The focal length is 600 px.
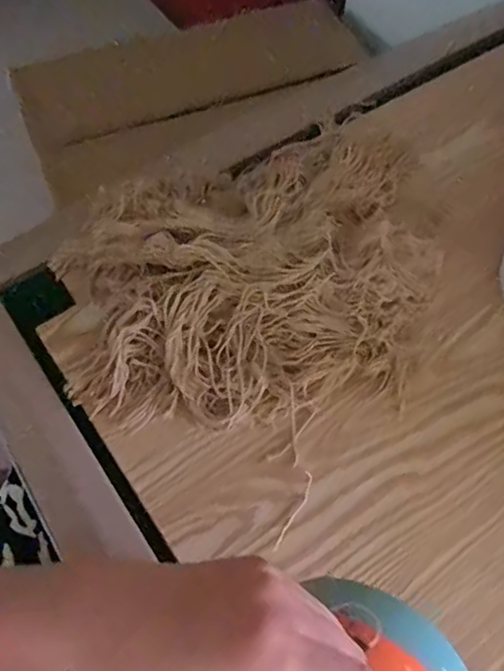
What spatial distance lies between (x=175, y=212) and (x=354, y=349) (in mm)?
191

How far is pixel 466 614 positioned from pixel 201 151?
18.19 inches

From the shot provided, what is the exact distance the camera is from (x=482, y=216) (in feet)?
1.975

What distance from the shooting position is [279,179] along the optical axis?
0.543 meters

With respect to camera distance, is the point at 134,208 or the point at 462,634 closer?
the point at 462,634

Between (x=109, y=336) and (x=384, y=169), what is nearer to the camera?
(x=109, y=336)

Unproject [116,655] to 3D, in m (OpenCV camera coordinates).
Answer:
(-0.052, 0.124, 0.237)

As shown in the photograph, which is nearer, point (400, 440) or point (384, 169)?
point (400, 440)

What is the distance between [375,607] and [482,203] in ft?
1.413

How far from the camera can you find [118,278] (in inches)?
20.58

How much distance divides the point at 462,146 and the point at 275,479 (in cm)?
40.8

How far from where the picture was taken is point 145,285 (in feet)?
1.630

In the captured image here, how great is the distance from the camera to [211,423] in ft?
1.603

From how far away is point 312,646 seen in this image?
0.222 metres

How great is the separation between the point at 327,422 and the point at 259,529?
101 mm

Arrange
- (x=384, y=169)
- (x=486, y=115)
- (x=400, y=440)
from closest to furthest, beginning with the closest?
(x=400, y=440)
(x=384, y=169)
(x=486, y=115)

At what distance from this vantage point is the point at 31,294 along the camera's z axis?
1.759 feet

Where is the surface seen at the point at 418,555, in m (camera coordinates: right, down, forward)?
(0.125, 0.165, 0.453)

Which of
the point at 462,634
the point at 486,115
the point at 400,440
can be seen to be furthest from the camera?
the point at 486,115

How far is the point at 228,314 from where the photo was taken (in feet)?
1.612

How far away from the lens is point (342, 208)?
547mm

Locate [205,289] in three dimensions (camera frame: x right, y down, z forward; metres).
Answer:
(-0.038, -0.038, 0.488)

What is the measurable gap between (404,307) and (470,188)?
0.575 ft
